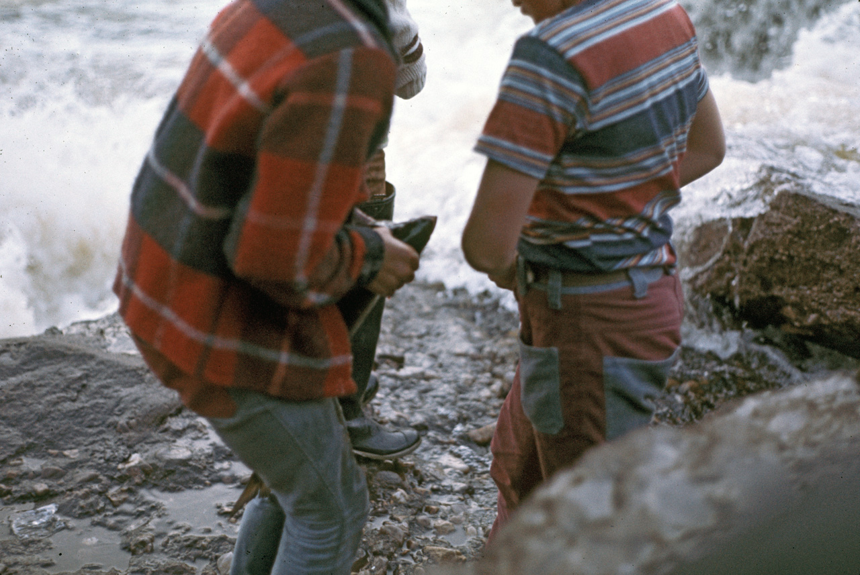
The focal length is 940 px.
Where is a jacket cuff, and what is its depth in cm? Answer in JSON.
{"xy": [369, 254], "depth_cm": 143.6}
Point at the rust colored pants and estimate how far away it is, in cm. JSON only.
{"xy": [582, 374], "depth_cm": 158.4}
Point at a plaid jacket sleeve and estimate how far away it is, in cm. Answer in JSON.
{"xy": [314, 181], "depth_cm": 129.6}
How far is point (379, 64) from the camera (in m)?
1.297
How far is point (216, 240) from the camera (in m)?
1.373
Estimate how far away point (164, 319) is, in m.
1.410
